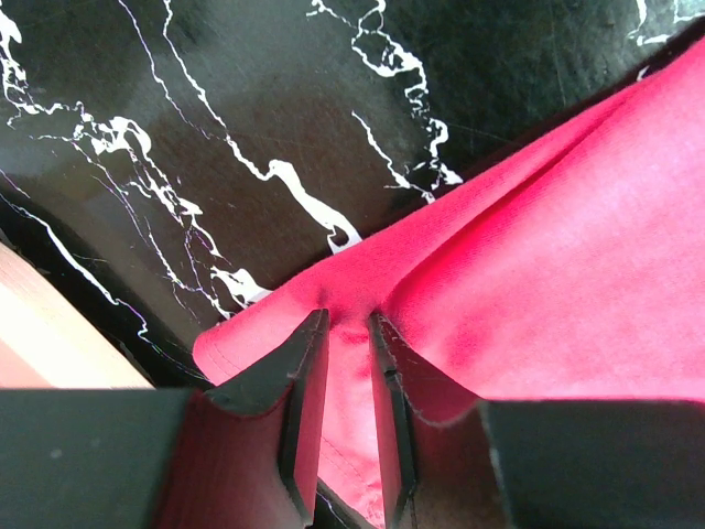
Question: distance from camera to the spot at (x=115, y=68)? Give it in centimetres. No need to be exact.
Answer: 14 centimetres

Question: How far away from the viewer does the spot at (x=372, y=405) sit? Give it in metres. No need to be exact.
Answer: 0.17 metres

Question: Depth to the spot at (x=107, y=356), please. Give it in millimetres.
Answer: 212 millimetres

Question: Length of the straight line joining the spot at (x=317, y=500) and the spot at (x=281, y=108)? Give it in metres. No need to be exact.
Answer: 0.22 metres

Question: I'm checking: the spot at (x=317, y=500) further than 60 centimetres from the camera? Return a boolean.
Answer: False

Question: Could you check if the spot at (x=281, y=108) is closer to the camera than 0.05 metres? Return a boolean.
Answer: False

